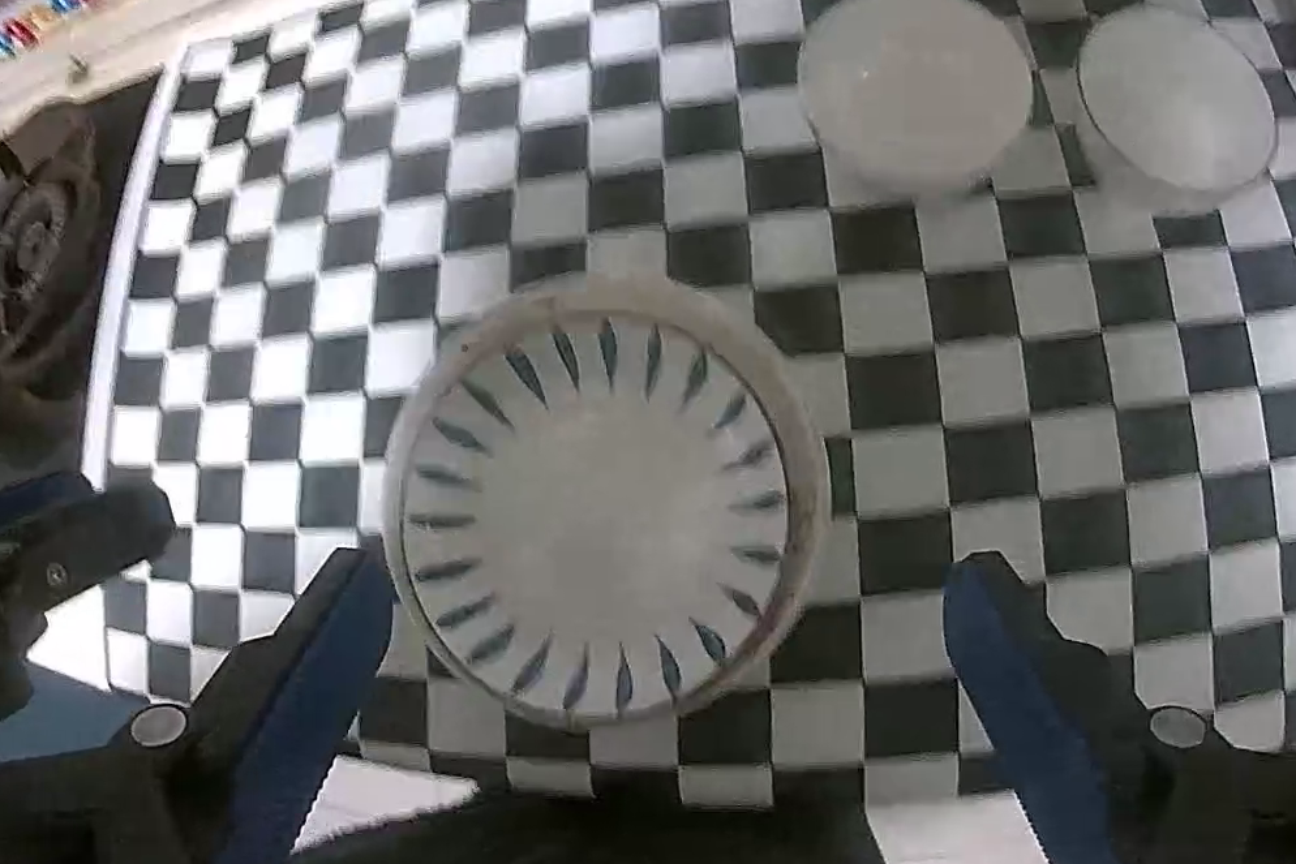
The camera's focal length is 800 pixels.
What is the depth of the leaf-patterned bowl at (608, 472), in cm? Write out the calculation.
True size ≈ 19.5 cm
Edges: (566, 283), (644, 716)
Size in the image = √((644 - 566)² + (716 - 283)²) = 440 px
Depth = focal length · true size / size in the image = 800 · 19.5 / 440 = 35.5 cm
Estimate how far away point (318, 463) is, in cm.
42.0
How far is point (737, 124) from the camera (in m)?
0.43
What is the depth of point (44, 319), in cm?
47.8
